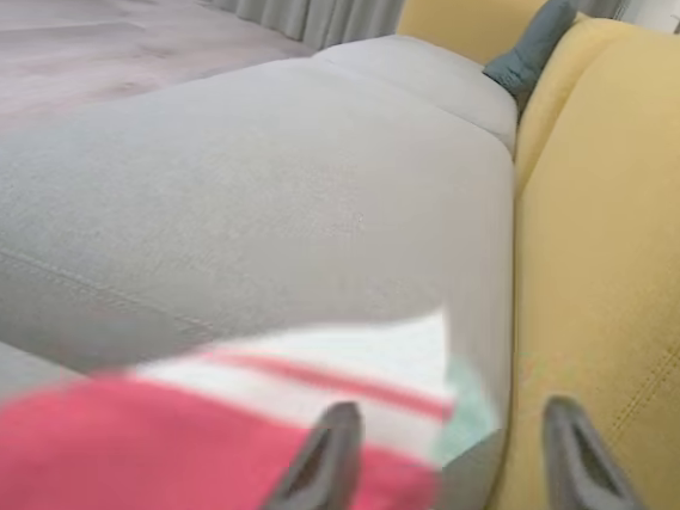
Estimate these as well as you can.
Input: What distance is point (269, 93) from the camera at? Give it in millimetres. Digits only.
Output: 999
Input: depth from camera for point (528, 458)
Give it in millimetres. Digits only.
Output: 454
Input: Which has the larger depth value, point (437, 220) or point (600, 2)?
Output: point (600, 2)
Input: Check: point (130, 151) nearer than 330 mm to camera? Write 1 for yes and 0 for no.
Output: 0
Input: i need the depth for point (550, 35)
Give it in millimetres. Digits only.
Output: 2036
